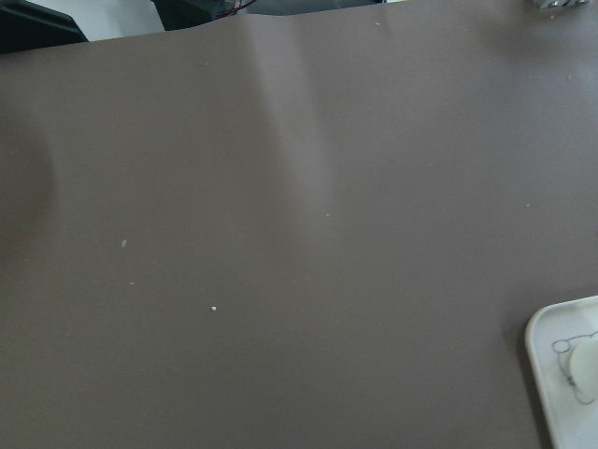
The point at (208, 156) from the point at (546, 307), distance? Report lengths in metres. Number only.

0.35

The point at (488, 137) from the point at (260, 210), distance? Report lengths in metres. Number only.

0.24

The point at (136, 296) from the point at (135, 218), distance? Report lengths in metres. Number only.

0.07

How far is the point at (208, 156) from me, looking through this camera? Report lengths in metres. Number only.

0.41

